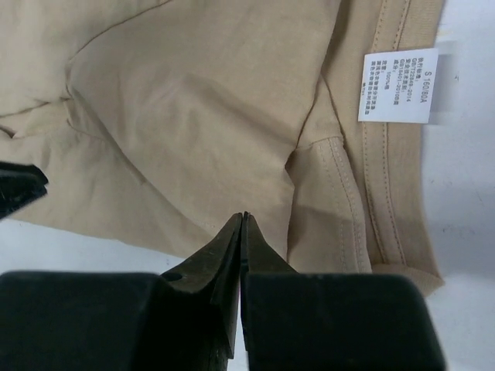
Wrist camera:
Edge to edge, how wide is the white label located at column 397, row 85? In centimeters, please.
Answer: 3.0
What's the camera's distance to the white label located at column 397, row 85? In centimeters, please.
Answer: 13.3
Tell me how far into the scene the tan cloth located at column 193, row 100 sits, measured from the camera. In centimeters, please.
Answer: 18.4
